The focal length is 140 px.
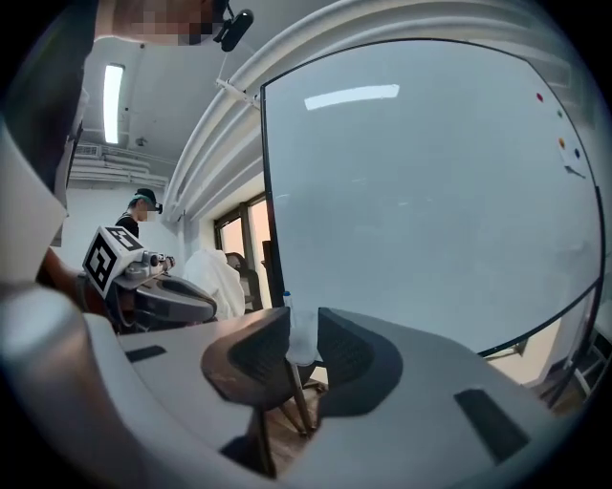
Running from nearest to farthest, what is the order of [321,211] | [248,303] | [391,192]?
[391,192]
[321,211]
[248,303]

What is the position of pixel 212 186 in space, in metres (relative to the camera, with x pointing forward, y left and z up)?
(1.527, 1.153, 0.644)

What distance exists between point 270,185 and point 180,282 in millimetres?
279

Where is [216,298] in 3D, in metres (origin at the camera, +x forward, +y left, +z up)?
(0.729, 0.529, -0.347)

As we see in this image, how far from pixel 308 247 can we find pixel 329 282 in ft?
0.27

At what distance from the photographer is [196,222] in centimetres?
203.3

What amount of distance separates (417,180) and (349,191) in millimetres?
130

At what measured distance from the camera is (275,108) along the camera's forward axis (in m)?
0.34

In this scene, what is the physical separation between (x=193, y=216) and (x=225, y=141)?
177.5 centimetres

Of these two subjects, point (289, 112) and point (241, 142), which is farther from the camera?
point (241, 142)

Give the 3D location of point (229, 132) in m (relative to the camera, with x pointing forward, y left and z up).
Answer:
(0.822, 0.561, 0.770)

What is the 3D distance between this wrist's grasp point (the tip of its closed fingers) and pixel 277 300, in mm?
248

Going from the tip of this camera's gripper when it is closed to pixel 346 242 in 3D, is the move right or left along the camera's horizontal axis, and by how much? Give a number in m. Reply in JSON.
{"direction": "right", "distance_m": 0.082}

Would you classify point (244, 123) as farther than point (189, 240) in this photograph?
No

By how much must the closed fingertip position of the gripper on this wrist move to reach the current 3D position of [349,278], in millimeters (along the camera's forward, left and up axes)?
(162, -89, -23)

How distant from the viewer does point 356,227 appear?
26.2 centimetres

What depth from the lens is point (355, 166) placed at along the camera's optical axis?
26.0 centimetres

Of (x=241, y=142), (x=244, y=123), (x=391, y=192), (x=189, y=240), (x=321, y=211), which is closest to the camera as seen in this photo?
(x=391, y=192)

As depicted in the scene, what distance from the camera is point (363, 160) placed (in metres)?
0.25

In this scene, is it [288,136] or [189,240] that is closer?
[288,136]

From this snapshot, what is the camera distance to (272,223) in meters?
0.34

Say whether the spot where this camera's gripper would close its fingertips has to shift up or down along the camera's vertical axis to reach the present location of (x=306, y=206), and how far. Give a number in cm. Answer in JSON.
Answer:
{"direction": "up", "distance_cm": 12.2}

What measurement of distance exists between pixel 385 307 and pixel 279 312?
0.768ft

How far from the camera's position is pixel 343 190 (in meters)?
0.27

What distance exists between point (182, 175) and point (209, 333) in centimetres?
178.1

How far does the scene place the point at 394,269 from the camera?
0.23 metres

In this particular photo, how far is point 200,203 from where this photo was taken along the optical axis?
73.49 inches
